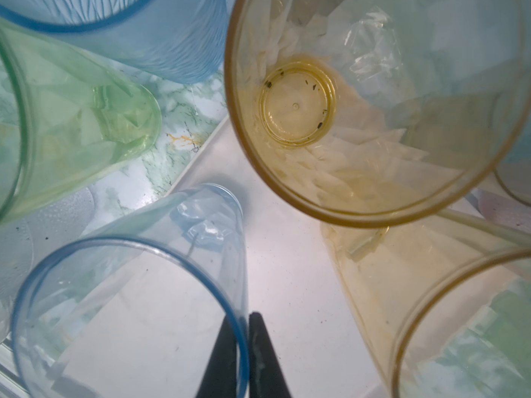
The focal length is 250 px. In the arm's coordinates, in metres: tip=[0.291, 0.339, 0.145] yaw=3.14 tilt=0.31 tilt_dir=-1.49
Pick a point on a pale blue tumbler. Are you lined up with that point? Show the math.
Pale blue tumbler: pixel (145, 13)
Spot straight below the gripper: (241, 218)
Error right in the picture ~ -0.026 m
Error up in the picture ~ 0.098 m
Picture right, in the arm's axes = (cos(yaw), sin(yaw)) = (cos(3.14), sin(3.14)) = (-1.000, 0.002)
Picture up, in the arm's axes = (-sin(yaw), cos(yaw)) = (-0.002, -1.000)
Move = error right * picture right + error up * picture up = -0.026 * (-1.000, 0.002) + 0.098 * (-0.002, -1.000) = (0.026, -0.098) m
Goal = tip + move = (0.291, 0.339) + (0.026, -0.098) = (0.317, 0.241) m
Distance to move = sqrt(0.026**2 + (-0.098)**2) = 0.101 m
Lined up (within 0.02 m)? 0.101 >= 0.02, so no
